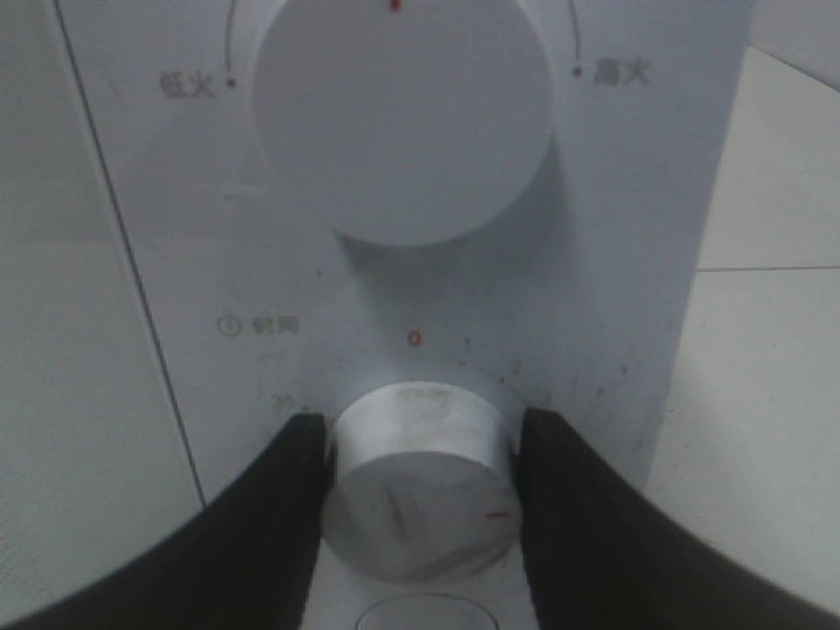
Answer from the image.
Input: Relative move from jaws to the large white knob at (400, 118)?
Output: left 0.003 m, up 0.063 m, back 0.019 m
Input: distance from camera to the small silver knob at (418, 487)?
Output: around 0.110 m
